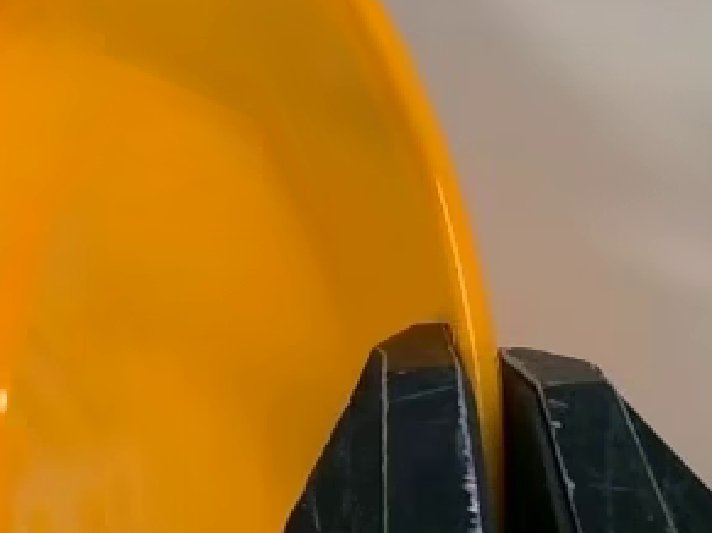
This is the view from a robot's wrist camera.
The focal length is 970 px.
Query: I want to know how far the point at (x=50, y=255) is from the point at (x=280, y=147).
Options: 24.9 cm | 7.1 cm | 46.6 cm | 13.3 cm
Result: 7.1 cm
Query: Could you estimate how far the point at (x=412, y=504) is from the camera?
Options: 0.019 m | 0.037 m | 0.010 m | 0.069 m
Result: 0.069 m
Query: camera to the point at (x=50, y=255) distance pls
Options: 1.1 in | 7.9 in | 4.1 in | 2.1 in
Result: 7.9 in
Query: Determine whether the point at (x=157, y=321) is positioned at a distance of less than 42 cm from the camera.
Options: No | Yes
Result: Yes
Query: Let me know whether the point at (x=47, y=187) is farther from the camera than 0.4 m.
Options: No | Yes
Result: No
